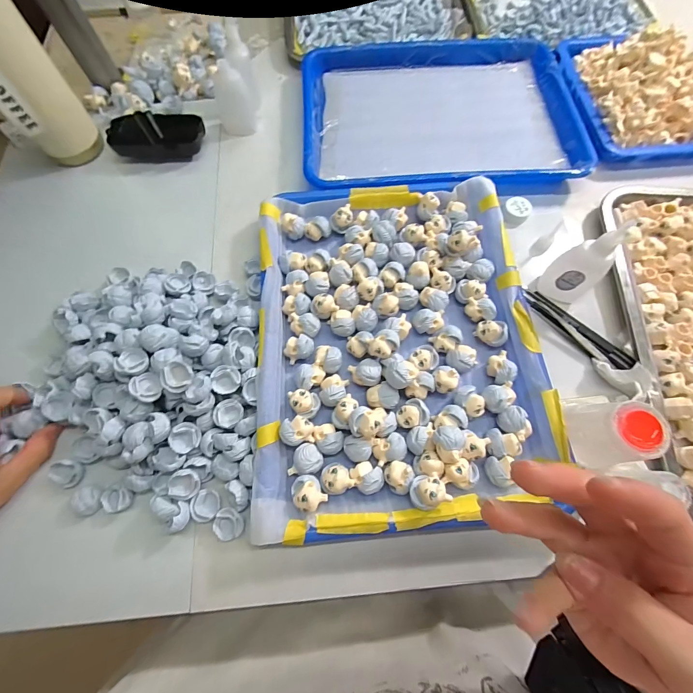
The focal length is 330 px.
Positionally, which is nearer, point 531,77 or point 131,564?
point 131,564

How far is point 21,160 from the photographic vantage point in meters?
0.42

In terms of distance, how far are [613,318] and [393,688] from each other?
366 millimetres

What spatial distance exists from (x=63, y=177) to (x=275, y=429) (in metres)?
0.44

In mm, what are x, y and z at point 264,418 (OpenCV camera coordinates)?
(-69, 60, 274)

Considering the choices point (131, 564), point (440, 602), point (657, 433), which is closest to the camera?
point (657, 433)

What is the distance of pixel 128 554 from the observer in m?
0.26

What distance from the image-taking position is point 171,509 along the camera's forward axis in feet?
0.83

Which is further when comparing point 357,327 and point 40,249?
point 40,249

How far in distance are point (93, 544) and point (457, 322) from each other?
0.37 metres

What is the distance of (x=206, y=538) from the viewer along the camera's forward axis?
10.56 inches

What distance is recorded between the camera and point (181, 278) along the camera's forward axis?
33.7 centimetres

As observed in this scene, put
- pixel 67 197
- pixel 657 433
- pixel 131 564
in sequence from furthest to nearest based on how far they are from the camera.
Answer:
1. pixel 67 197
2. pixel 131 564
3. pixel 657 433

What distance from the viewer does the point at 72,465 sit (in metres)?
0.28

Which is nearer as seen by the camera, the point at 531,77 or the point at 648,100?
the point at 648,100

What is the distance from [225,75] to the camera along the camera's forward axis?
373 mm

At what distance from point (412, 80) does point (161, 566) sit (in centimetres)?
61.4

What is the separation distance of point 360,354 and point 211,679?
0.935 ft

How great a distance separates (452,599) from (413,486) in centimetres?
13.3

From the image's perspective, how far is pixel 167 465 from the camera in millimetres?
262

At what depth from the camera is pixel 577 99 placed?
41.4 centimetres

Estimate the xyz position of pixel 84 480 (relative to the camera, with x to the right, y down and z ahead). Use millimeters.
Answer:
(-227, 116, 285)

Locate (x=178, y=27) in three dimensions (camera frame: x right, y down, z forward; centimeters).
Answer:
(-26.6, -50.6, 52.1)
